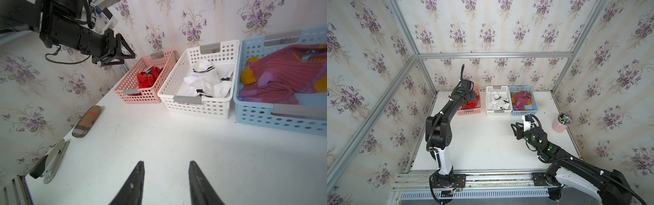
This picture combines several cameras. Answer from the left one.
Is it a move to the right to line the TCP up with the white basket at (194, 107)?
yes
how far to the blue basket at (256, 119) from the fingertips
10.4 inches
Suppose you drive the end effector forward by 6 inches. Would you still come up short of the white basket at (194, 107)?
yes
